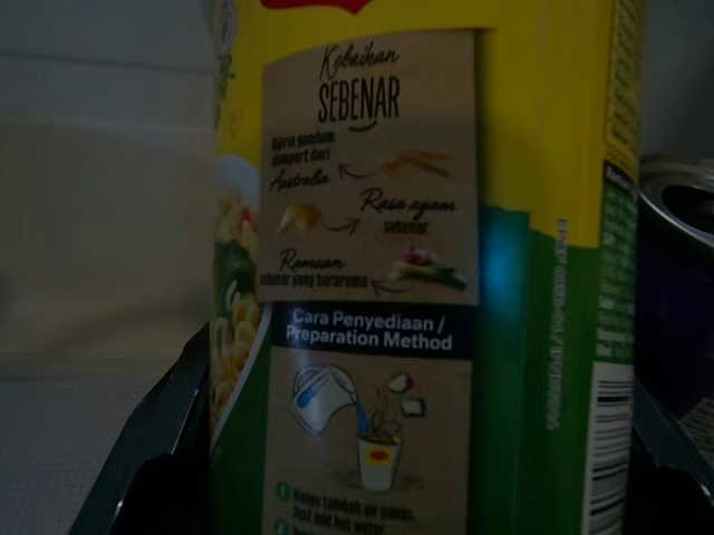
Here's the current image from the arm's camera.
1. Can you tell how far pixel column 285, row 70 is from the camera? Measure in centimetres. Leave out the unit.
6.3
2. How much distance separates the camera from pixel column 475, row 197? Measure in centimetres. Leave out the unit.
5.8
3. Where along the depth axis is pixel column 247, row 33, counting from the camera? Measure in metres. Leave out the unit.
0.065
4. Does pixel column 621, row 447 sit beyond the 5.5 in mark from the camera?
No.
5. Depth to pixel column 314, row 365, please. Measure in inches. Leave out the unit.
2.4
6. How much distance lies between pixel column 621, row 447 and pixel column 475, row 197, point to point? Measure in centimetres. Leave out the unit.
4.1
